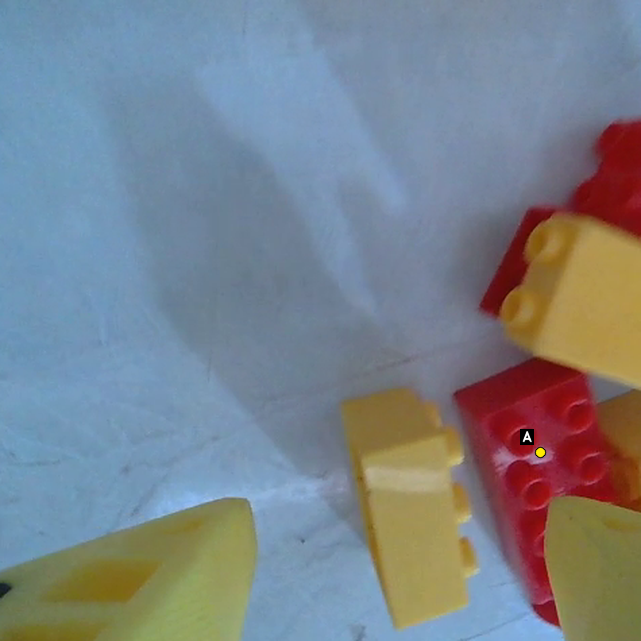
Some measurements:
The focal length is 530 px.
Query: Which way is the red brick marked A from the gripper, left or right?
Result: Right
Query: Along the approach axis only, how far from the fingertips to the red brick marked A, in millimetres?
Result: Approx. 40 mm
